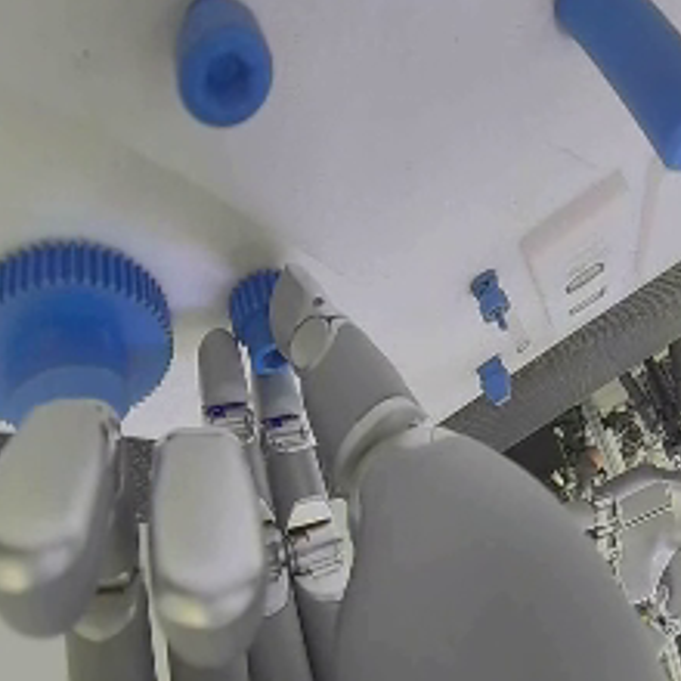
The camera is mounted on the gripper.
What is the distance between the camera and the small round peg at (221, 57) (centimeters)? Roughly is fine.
5 centimeters
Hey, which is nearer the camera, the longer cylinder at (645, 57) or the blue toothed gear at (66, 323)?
the longer cylinder
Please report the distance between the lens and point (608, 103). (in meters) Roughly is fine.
0.12 meters
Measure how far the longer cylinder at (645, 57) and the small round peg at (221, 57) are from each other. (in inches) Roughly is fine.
3 inches
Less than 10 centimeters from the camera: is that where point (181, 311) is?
nope
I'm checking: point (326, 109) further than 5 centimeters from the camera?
yep
